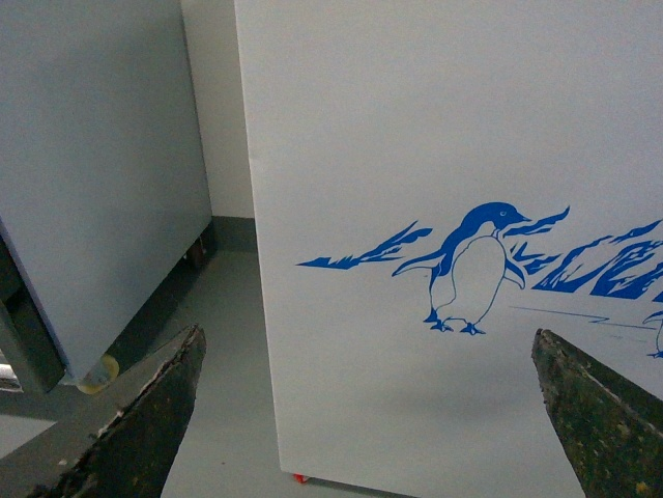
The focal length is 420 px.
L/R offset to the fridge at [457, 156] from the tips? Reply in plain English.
Lining my fingers up with the fridge at [457, 156] takes a sideways move of 8.3 centimetres right.
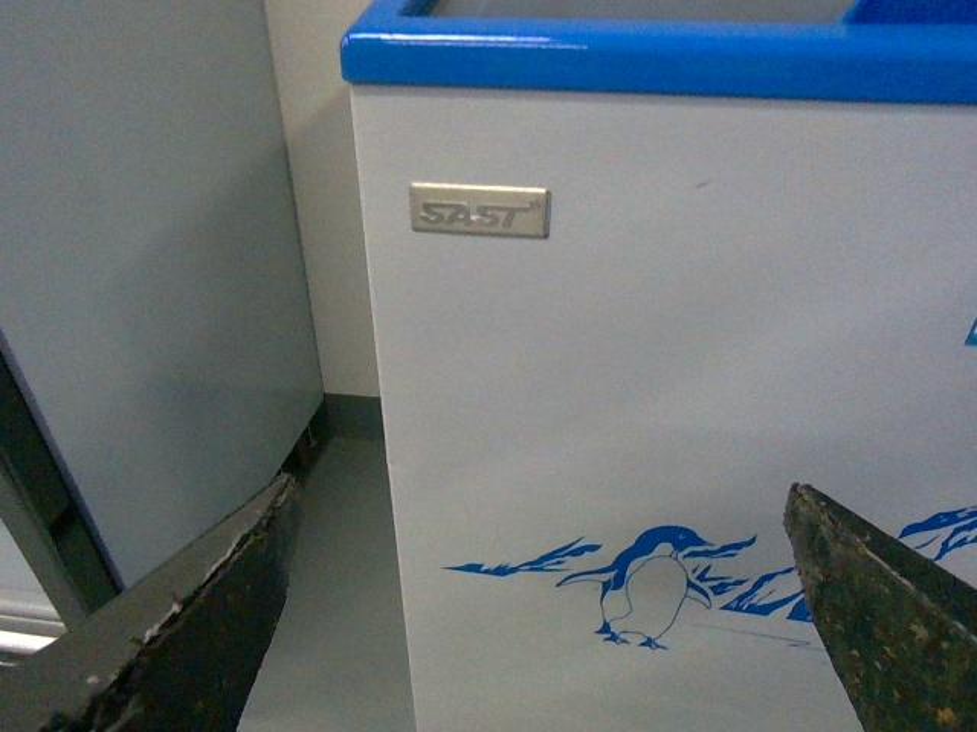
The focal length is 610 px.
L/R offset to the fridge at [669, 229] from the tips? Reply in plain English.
Lining my fingers up with the fridge at [669, 229] takes a sideways move of 8.1 centimetres right.
